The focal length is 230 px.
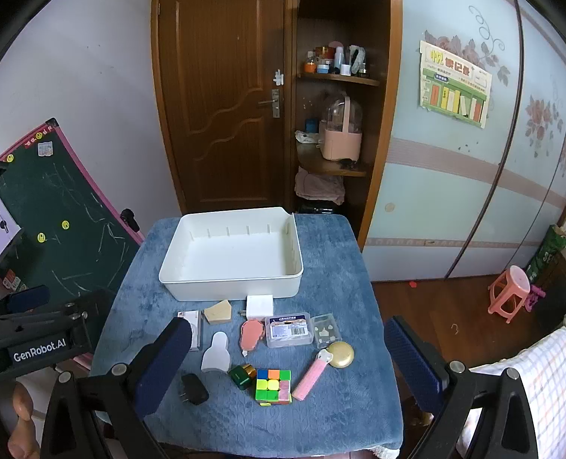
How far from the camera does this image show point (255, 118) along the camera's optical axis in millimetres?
1319

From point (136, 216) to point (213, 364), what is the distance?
43.97 inches

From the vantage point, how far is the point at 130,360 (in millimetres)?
350

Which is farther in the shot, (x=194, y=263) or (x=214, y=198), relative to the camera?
(x=214, y=198)

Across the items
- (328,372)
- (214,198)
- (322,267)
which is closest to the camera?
(328,372)

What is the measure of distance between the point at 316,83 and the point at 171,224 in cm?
110.3

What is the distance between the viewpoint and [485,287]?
121.4 centimetres

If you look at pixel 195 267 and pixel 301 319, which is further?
pixel 195 267

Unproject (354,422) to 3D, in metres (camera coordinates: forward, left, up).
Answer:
(0.272, -0.119, -0.319)

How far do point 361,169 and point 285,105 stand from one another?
650 millimetres

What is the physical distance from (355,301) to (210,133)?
1356 millimetres

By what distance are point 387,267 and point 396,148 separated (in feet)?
2.333

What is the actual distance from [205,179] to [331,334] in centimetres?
145.8

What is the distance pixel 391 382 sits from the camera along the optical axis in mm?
322

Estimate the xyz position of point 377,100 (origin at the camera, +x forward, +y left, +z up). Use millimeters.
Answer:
(726, -348, 498)

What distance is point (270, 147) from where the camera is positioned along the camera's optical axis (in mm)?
1440

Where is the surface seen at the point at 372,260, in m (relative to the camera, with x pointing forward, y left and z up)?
(1.193, -0.489, -0.161)

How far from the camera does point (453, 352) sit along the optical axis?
35.02 inches

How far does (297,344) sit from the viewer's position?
0.397 meters

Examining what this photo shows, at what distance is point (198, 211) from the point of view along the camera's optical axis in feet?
5.782

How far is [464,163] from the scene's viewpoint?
0.796 m

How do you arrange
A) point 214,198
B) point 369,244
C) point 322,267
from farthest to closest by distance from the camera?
point 214,198 → point 369,244 → point 322,267

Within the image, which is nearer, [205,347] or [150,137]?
[205,347]
